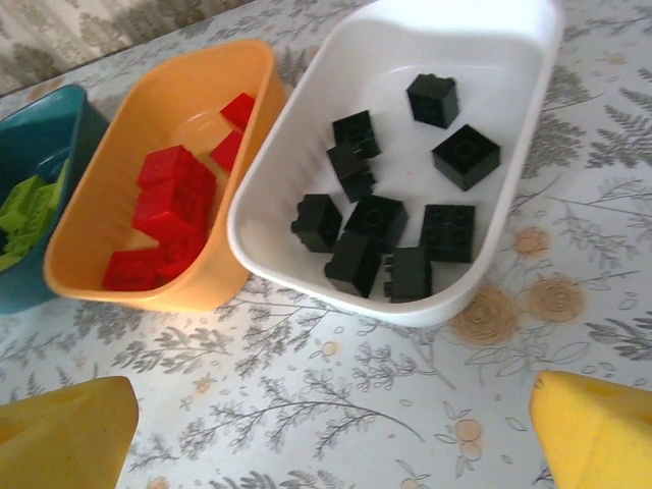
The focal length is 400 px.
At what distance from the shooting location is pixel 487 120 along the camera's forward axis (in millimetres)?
293

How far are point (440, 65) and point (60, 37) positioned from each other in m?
0.58

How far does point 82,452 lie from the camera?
0.245 ft

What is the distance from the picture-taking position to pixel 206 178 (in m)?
0.34

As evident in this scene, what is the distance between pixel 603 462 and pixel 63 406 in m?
0.10

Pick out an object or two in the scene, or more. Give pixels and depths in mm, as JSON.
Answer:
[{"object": "white tub", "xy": [488, 41], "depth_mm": 299}, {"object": "orange tub", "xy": [193, 91], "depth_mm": 400}, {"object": "dark teal tub", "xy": [51, 122], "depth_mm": 463}]

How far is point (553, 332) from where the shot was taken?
0.22 meters

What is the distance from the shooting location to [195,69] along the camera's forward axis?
15.04 inches

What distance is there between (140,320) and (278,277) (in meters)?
0.17

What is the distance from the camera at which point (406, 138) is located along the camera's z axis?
0.31 meters

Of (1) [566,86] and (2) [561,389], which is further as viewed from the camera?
(1) [566,86]

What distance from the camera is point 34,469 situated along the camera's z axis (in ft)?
0.21

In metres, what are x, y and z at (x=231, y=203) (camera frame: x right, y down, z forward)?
(-0.063, -0.027, 0.258)

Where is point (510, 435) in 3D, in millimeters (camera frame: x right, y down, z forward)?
(94, 99, 203)

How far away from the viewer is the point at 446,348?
234mm

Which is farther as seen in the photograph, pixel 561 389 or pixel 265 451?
pixel 265 451

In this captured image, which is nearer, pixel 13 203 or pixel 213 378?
pixel 213 378

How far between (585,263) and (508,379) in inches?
3.22
